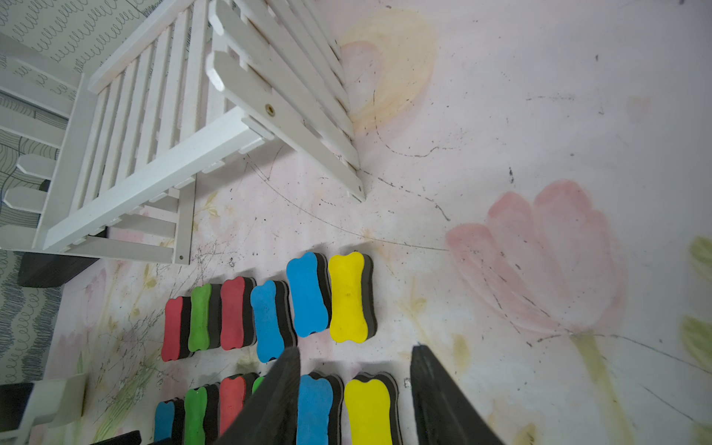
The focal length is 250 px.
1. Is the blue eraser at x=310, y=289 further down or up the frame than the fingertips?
up
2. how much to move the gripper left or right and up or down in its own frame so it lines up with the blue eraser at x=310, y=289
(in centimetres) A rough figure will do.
4 centimetres to the left and 8 centimetres down
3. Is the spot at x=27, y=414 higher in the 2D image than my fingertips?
no
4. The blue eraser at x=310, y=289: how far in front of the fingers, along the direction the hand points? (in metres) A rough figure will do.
0.12 metres
